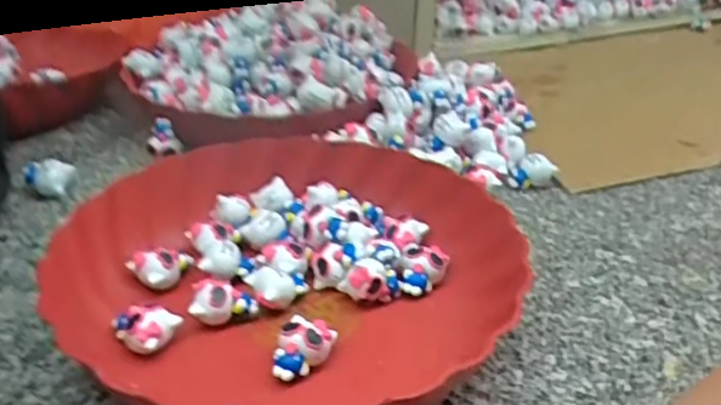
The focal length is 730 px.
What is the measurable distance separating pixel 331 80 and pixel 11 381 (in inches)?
13.14

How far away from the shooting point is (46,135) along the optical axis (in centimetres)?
60.4

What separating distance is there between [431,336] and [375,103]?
22.7 centimetres

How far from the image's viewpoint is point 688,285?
1.439 ft

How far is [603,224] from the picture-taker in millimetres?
498

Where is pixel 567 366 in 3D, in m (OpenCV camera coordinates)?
(0.107, 0.085, 0.378)

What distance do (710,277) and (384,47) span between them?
354 millimetres

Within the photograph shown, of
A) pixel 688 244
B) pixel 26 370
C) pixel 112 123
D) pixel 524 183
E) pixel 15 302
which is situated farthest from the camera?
pixel 112 123

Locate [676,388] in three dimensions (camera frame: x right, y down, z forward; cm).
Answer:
(15.8, 9.3, 36.5)

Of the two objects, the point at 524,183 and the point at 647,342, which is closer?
the point at 647,342

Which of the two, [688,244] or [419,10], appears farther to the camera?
[419,10]

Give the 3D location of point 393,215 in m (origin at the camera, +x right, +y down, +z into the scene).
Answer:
(0.022, 0.008, 0.472)

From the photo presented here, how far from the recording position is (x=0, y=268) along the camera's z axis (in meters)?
0.44

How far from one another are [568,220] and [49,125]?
0.42 metres

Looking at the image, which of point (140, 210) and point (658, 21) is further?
point (658, 21)

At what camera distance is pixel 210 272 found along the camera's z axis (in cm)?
41.8

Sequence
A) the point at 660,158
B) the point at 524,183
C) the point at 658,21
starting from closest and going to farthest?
1. the point at 524,183
2. the point at 658,21
3. the point at 660,158

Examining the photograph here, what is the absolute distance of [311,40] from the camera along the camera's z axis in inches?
23.39

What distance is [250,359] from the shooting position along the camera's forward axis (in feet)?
1.22

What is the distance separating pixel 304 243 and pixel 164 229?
9.3cm

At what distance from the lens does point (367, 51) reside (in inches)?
26.35

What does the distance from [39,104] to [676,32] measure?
63.1 cm

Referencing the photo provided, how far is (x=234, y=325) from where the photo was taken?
397 millimetres
